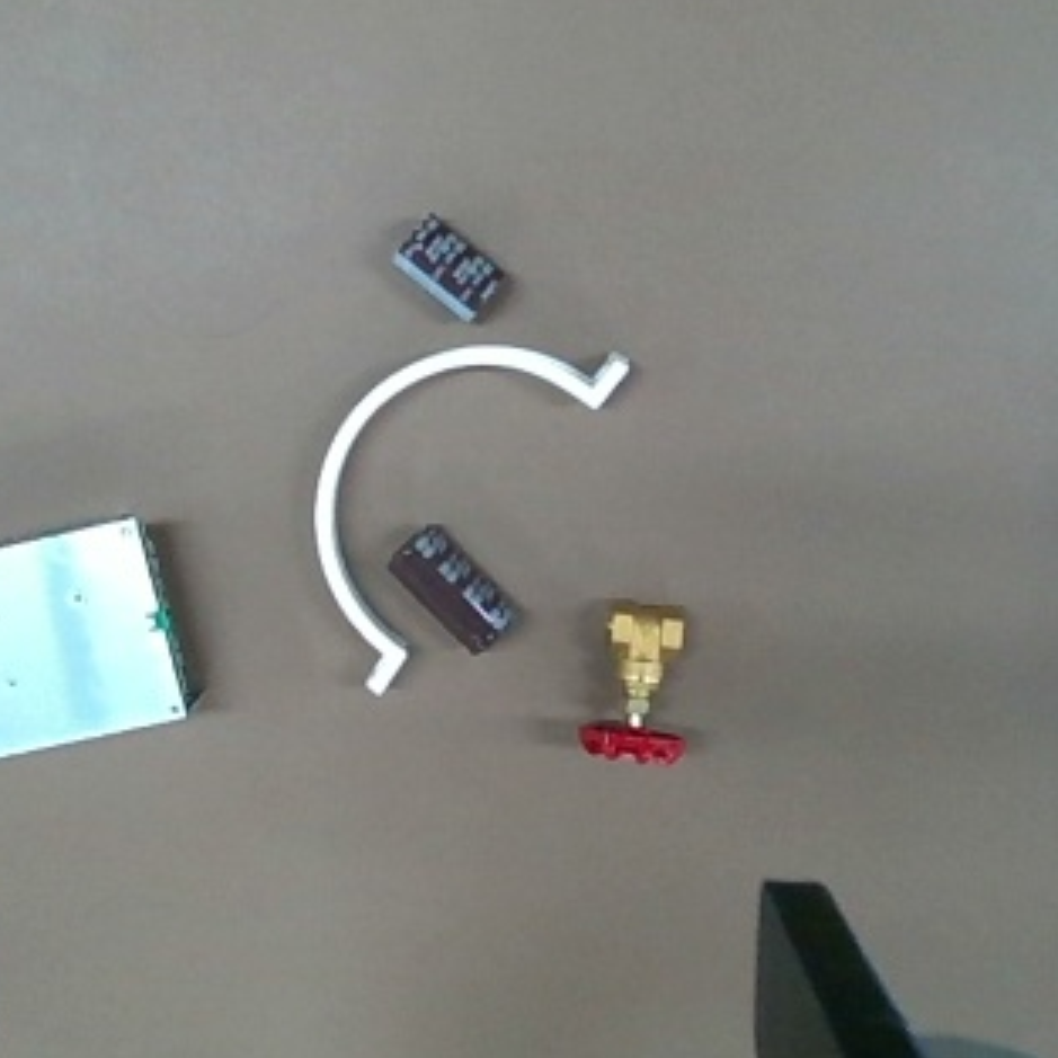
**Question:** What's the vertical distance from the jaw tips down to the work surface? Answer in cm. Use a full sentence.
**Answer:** To bring its tips level with the work surface, the hand must descend 48.2 centimetres.

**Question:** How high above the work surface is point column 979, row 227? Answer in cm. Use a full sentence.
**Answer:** Point column 979, row 227 is 0.0 centimetres above the work surface.

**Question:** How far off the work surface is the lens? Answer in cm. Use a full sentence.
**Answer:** The lens's height over the work surface is 63.8 centimetres.

